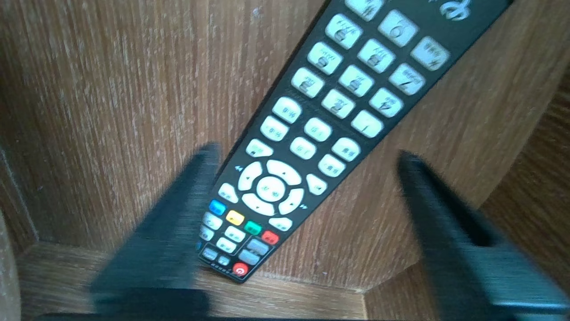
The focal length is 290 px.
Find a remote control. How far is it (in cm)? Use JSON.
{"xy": [380, 47], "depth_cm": 9.5}
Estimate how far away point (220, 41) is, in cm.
12.5
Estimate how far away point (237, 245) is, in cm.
15.8
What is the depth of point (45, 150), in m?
0.16
